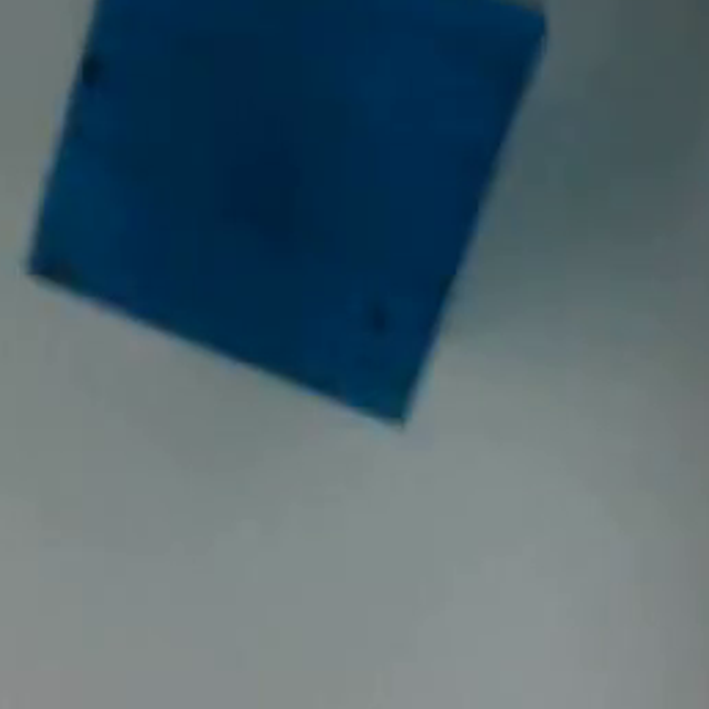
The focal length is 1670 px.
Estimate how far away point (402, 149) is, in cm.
19.3
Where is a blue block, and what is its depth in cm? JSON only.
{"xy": [292, 100], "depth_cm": 19.4}
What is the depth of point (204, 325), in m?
0.201
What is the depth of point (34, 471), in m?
0.264
